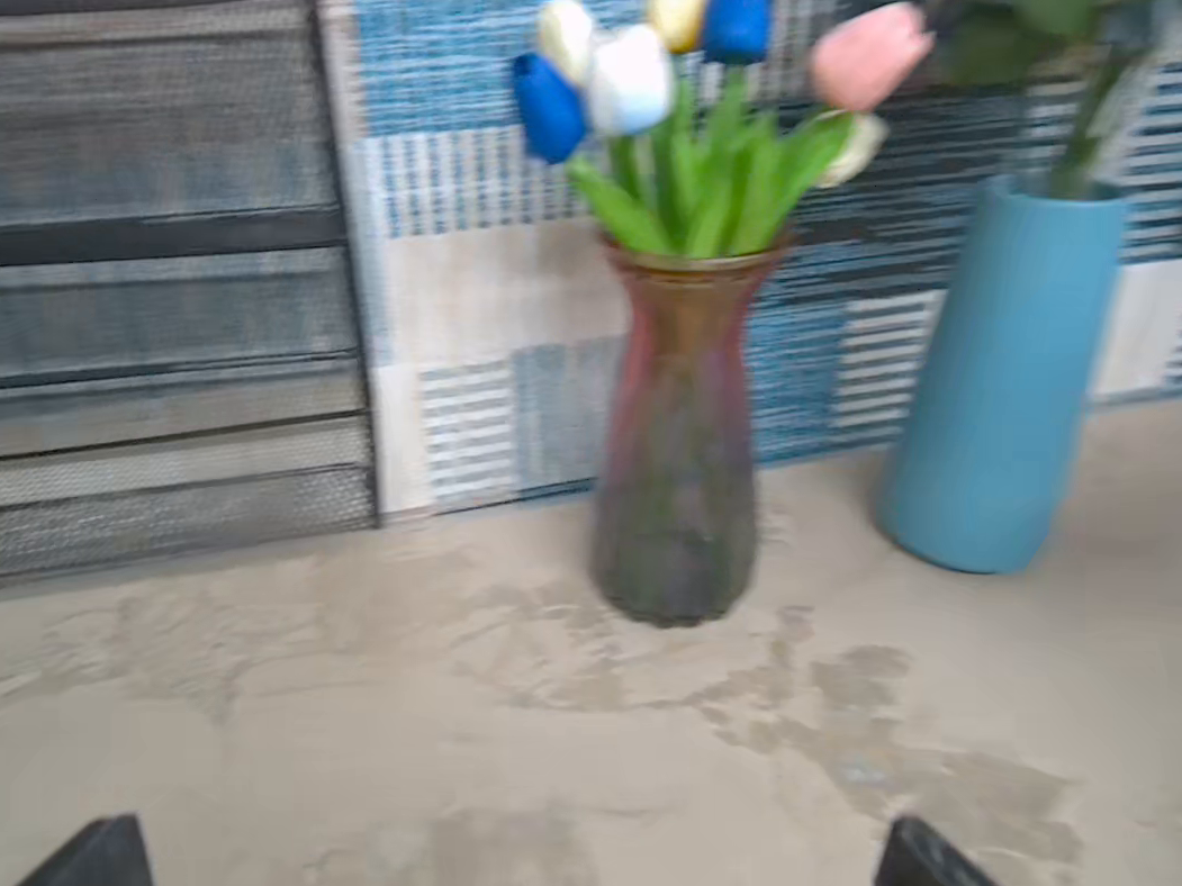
Q1. Drawing a vertical line through the blue vase at pixel (976, 477), how many of the ribbed pink vase at pixel (676, 487) and the blue vase at pixel (976, 477) lie strictly to its right in the picture: one or none?
A1. none

Q2. Is the ribbed pink vase at pixel (676, 487)'s center x pixel coordinate less than the blue vase at pixel (976, 477)'s?
A2. yes

